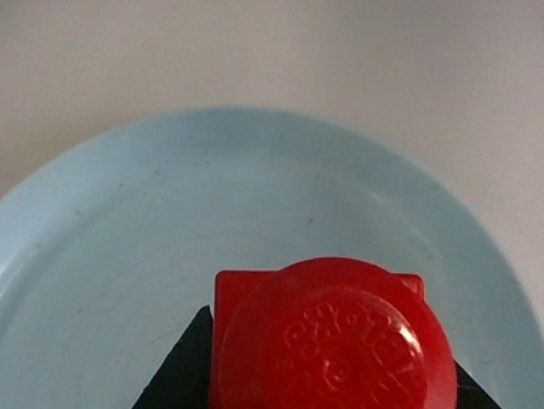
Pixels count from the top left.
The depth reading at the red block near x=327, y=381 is 6.9 centimetres.
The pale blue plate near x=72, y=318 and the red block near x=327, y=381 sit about 13.5 centimetres from each other.
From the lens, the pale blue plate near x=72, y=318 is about 18.3 centimetres away.
